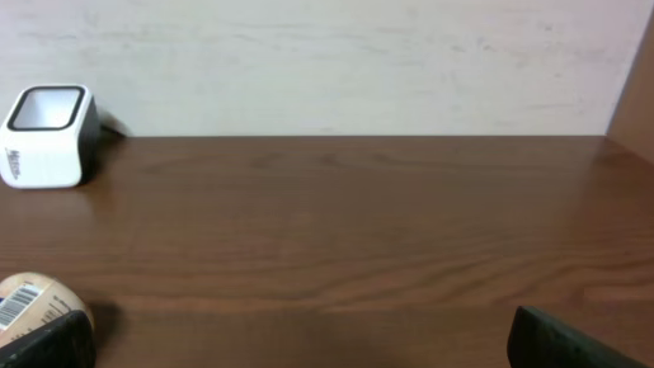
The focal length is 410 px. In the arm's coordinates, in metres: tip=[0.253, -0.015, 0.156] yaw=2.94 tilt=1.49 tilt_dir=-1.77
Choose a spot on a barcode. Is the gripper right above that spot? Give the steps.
Barcode: at (22, 298)
Going straight down, the gripper lands: below the picture
Error right in the picture ≈ -0.157 m
Error up in the picture ≈ 0.108 m
Picture right, in the arm's axes = (cos(yaw), sin(yaw)) = (cos(2.94), sin(2.94)) = (-0.980, 0.200)
Picture up, in the arm's axes = (-sin(yaw), cos(yaw)) = (-0.200, -0.980)
Move = error right × picture right + error up × picture up = -0.157 × (-0.980, 0.200) + 0.108 × (-0.200, -0.980) = (0.132, -0.137) m
Goal = tip + move = (0.253, -0.015) + (0.132, -0.137) = (0.385, -0.152) m
Distance to move = √(0.132² + (-0.137)²) = 0.190 m
Lined up (within 0.02 m)? 0.190 ≥ 0.02, so no
